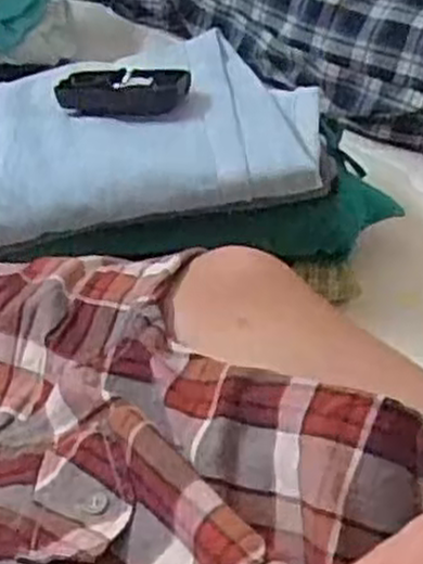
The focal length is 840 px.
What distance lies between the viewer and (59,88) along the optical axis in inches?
28.06

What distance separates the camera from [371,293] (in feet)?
2.438

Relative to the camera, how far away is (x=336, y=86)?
3.133 ft

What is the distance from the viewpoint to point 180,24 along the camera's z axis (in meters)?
1.139

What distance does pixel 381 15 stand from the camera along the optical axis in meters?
0.941

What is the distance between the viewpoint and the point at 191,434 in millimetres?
425

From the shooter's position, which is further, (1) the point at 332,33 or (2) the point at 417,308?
(1) the point at 332,33

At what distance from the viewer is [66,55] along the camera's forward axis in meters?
1.002

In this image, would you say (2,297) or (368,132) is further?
(368,132)

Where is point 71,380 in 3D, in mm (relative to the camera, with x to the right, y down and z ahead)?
(-80, 55, 472)

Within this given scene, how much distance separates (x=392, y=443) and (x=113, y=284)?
0.216 m

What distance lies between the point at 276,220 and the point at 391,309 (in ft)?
0.439

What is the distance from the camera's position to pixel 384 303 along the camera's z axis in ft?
2.421

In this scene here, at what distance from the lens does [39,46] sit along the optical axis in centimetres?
96.0

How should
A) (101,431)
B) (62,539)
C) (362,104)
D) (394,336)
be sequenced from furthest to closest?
(362,104)
(394,336)
(101,431)
(62,539)

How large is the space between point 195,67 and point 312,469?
47.9cm

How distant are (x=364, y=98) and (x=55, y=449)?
2.045ft

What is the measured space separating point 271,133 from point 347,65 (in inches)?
13.00

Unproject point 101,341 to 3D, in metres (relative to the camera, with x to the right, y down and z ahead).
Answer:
(-0.066, 0.035, 0.498)

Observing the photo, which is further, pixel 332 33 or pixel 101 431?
pixel 332 33

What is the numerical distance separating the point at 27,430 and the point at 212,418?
0.127 metres

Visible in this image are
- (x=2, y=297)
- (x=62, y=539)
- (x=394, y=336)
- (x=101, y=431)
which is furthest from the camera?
(x=394, y=336)

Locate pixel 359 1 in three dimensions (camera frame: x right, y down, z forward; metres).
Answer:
(0.170, -0.322, 0.959)
